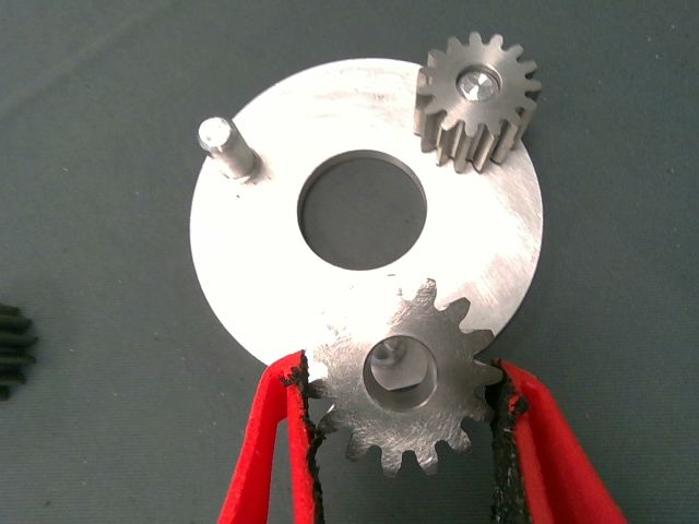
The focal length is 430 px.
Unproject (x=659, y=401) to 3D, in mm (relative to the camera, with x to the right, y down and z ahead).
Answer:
(106, 47, 147)

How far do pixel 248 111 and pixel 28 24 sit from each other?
0.128 m

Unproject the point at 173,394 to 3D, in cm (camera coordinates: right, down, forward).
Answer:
(-6.9, 4.8, 15.8)

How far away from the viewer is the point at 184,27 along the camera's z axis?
19.6 centimetres

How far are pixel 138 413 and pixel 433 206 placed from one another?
0.135 meters

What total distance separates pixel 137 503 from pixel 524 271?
16.3cm

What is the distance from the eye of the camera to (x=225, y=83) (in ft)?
0.614

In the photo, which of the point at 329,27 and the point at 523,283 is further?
the point at 329,27

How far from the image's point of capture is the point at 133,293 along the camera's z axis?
16.8cm

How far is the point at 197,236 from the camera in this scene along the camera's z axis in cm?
16.4

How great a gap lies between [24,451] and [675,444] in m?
0.233

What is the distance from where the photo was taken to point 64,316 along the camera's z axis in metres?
0.168

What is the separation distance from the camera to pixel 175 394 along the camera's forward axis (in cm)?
15.8

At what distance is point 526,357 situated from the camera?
0.501ft

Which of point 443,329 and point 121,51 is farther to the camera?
point 121,51

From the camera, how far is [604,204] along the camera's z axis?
16.4cm

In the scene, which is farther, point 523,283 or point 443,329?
point 523,283
